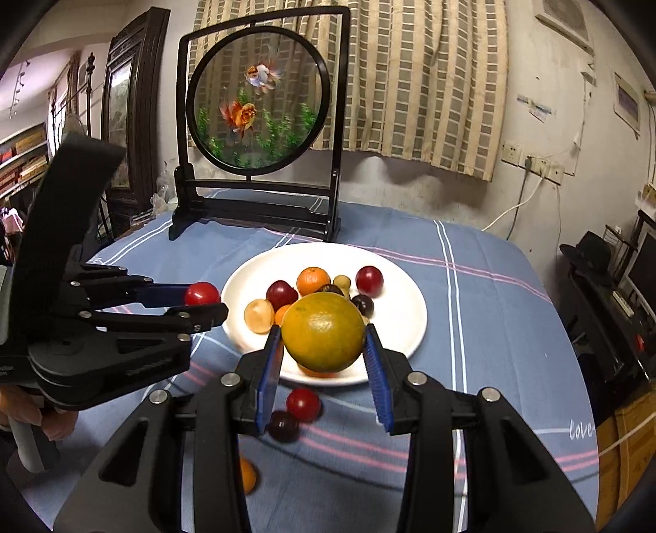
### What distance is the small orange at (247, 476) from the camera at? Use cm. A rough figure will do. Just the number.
13

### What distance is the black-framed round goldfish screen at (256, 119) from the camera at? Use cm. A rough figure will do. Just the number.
38

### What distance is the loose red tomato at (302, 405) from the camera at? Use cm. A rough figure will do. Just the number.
20

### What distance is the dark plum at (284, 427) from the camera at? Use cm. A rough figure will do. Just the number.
18

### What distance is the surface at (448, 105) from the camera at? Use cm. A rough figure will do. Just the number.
64

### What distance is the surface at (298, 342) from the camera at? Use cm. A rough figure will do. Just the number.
10

